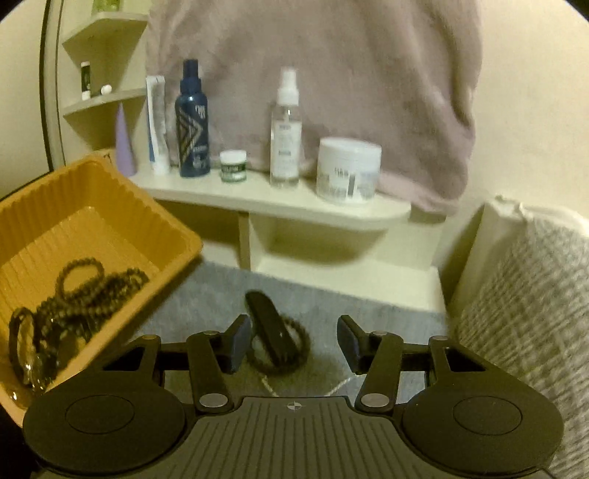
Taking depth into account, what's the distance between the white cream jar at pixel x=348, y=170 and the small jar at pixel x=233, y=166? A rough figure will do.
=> roughly 135 millimeters
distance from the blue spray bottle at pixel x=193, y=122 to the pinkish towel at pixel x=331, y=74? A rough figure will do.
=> roughly 171 millimeters
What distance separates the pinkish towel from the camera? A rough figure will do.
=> roughly 253 millimeters
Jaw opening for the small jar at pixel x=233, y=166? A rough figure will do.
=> roughly 30 millimeters
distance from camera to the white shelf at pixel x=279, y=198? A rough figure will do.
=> roughly 275 millimeters
